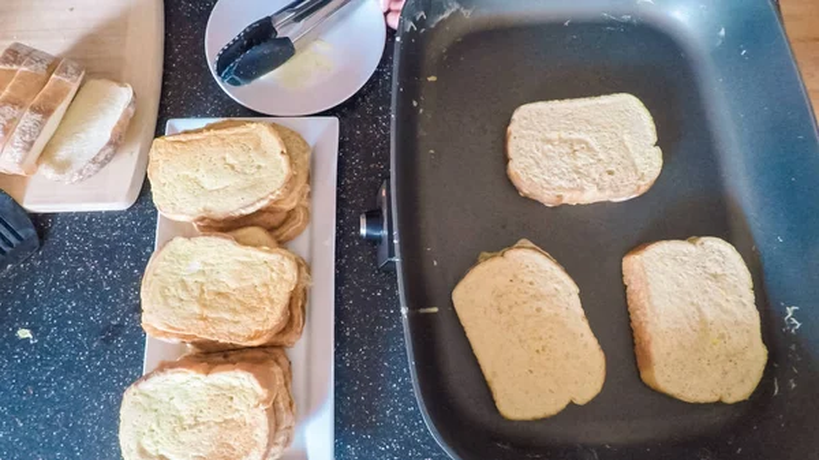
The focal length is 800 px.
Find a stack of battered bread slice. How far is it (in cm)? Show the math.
Pixel: (225, 291)
Opposite edges: (142, 292), (306, 291)
Size in the image = √((306 - 142)² + (292 - 291)²) = 164 px
Real size ≈ 13.0 cm
Depth = focal length · real size / size in the image = 800 · 13.0 / 164 = 63.4 cm
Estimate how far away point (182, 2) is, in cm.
76.8
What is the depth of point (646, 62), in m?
0.703
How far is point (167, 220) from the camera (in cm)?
67.0
